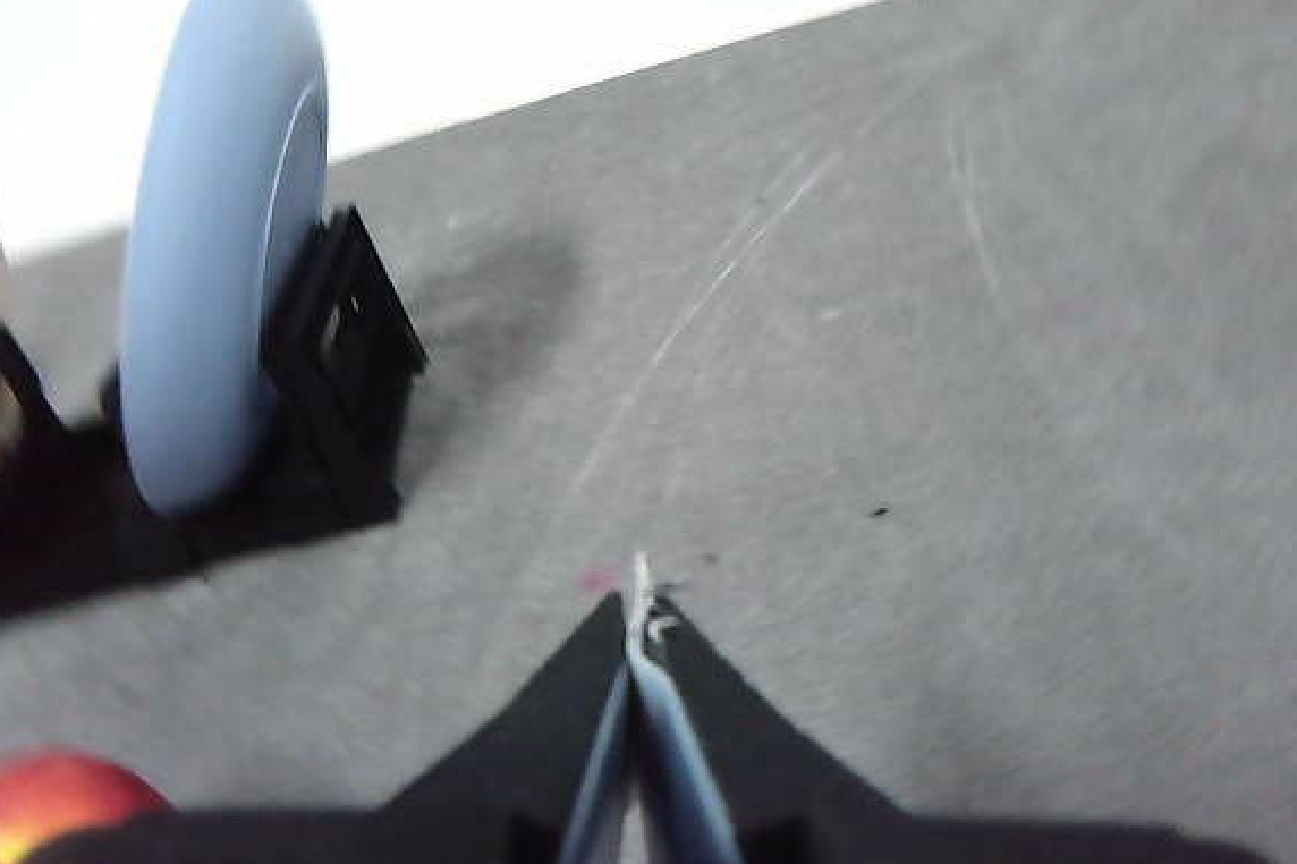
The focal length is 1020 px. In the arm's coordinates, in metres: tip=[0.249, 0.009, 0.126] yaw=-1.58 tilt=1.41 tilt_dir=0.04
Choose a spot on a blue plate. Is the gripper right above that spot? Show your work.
Blue plate: pixel (212, 221)
Going straight down, the gripper lands: below the picture
Error right in the picture: about -0.122 m
Error up in the picture: about 0.185 m
Picture right, in the arm's axes = (cos(yaw), sin(yaw)) = (cos(-1.58), sin(-1.58)) = (-0.009, -1.000)
Picture up, in the arm's axes = (-sin(yaw), cos(yaw)) = (1.000, -0.009)
Move = error right * picture right + error up * picture up = -0.122 * (-0.009, -1.000) + 0.185 * (1.000, -0.009) = (0.186, 0.120) m
New position = tip + move = (0.249, 0.009) + (0.186, 0.120) = (0.435, 0.129) m
Length of the move = sqrt(0.186^2 + 0.120^2) = 0.221 m
Lined up (within 0.02 m)? 0.221 >= 0.02, so no
